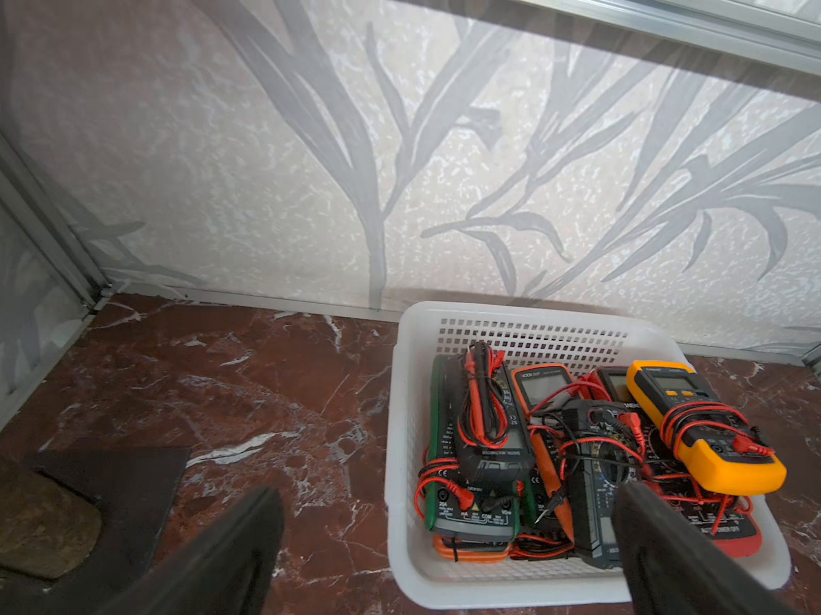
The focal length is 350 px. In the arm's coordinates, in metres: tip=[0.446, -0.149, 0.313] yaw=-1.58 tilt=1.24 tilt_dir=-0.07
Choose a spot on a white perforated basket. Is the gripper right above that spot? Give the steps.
White perforated basket: at (396, 427)
Spot straight below the gripper: (387, 611)
Error right in the image: about -0.011 m (measured parallel to the ground, though from here the point appears right of the landing spot)
Error up in the image: about 0.112 m
Image right, in the arm's axes = (cos(yaw), sin(yaw)) = (cos(-1.58), sin(-1.58)) = (-0.009, -1.000)
Image up, in the arm's axes = (-sin(yaw), cos(yaw)) = (1.000, -0.009)
Move = error right * image right + error up * image up = -0.011 * (-0.009, -1.000) + 0.112 * (1.000, -0.009) = (0.112, 0.010) m
Target = tip + move = (0.446, -0.149) + (0.112, 0.010) = (0.558, -0.139) m
Length of the move = sqrt(0.112^2 + 0.010^2) = 0.112 m
Lined up (within 0.02 m)? 0.112 >= 0.02, so no
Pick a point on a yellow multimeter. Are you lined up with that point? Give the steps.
Yellow multimeter: at (715, 448)
Spot straight below the gripper: (387, 611)
Error right in the image: about 0.251 m
Error up in the image: about 0.090 m
Image right, in the arm's axes = (cos(yaw), sin(yaw)) = (cos(-1.58), sin(-1.58)) = (-0.009, -1.000)
Image up, in the arm's axes = (-sin(yaw), cos(yaw)) = (1.000, -0.009)
Move = error right * image right + error up * image up = 0.251 * (-0.009, -1.000) + 0.090 * (1.000, -0.009) = (0.088, -0.252) m
Target = tip + move = (0.446, -0.149) + (0.088, -0.252) = (0.534, -0.401) m
Length of the move = sqrt(0.088^2 + (-0.252)^2) = 0.267 m
Lined up (within 0.02 m)? 0.267 >= 0.02, so no
